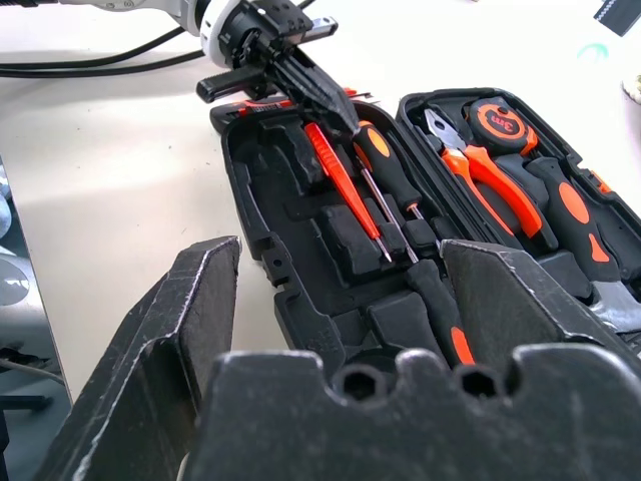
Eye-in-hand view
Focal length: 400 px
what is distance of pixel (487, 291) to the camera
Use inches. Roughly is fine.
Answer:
3 inches
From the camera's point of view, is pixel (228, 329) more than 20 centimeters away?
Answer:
no
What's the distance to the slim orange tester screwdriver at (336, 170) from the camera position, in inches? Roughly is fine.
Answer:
10 inches
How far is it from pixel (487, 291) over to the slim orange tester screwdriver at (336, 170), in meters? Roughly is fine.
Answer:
0.19 meters
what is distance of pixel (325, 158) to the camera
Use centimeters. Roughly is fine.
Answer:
27 centimeters
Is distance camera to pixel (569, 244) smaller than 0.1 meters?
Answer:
no
